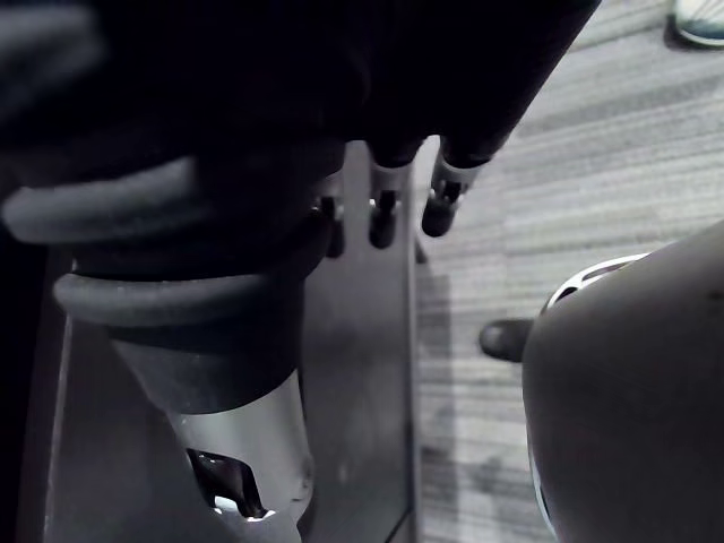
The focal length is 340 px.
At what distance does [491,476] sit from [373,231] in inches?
20.25

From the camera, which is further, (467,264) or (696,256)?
(467,264)

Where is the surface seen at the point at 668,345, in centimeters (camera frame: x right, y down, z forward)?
(11.0, 2.2, 11.9)

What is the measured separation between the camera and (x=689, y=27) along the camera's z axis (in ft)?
1.588

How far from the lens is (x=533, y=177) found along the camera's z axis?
1.848ft

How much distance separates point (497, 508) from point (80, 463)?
58.3 centimetres

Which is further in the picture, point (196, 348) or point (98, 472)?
point (98, 472)

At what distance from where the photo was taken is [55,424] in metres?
0.088

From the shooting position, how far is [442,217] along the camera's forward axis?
0.153 metres

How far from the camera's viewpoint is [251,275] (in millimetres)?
59

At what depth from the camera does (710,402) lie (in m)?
0.104

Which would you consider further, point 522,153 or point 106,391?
point 522,153

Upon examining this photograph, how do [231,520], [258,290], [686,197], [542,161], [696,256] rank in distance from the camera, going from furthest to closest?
[542,161]
[686,197]
[696,256]
[231,520]
[258,290]

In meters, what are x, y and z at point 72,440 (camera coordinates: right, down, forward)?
(-0.076, 0.042, 0.091)

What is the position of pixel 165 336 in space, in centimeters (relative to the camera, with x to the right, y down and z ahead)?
(-3.4, 0.9, 6.2)

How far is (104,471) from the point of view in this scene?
97 millimetres

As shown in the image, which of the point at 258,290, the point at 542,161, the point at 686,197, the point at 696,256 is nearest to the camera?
the point at 258,290

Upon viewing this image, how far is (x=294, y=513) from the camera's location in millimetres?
95

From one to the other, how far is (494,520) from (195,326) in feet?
2.017

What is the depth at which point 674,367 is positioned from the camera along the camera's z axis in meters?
0.116

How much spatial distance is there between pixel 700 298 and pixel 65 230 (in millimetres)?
170

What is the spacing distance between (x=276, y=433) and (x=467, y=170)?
0.330 feet

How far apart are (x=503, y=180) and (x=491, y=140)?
563mm
